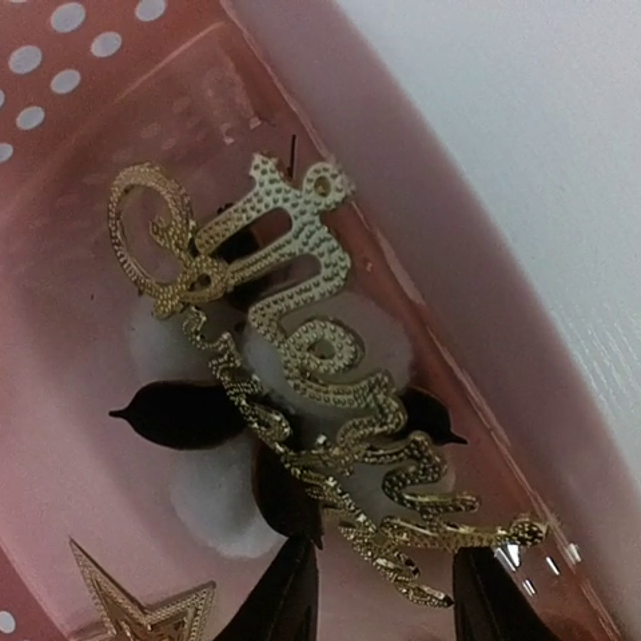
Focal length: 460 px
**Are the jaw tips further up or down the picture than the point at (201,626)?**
up

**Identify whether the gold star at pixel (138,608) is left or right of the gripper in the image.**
left

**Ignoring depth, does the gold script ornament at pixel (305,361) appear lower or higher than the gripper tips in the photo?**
higher

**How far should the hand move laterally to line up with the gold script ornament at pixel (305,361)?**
left by 1.3 cm

